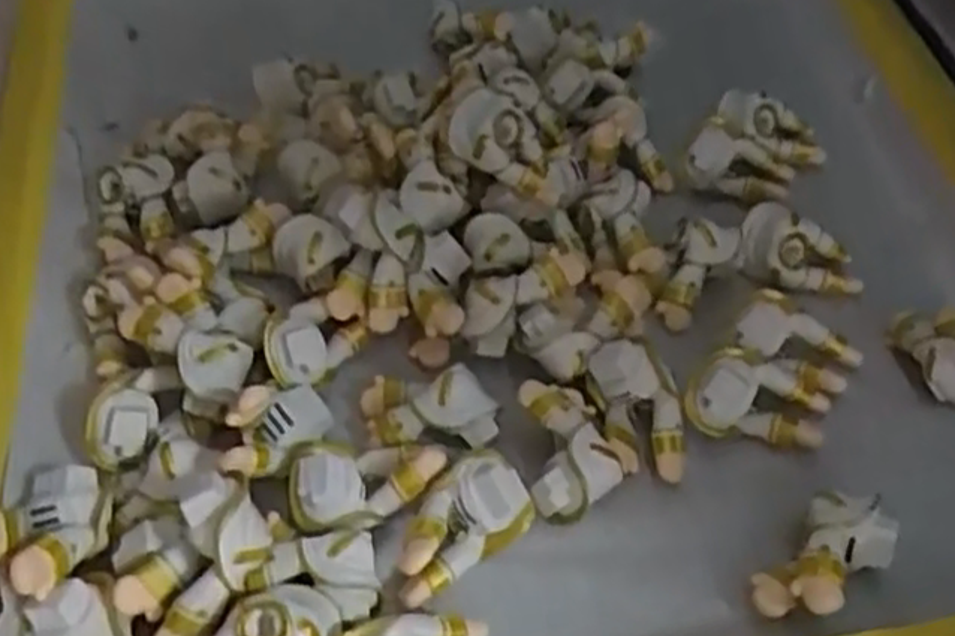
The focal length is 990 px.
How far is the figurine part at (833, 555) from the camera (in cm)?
19.7
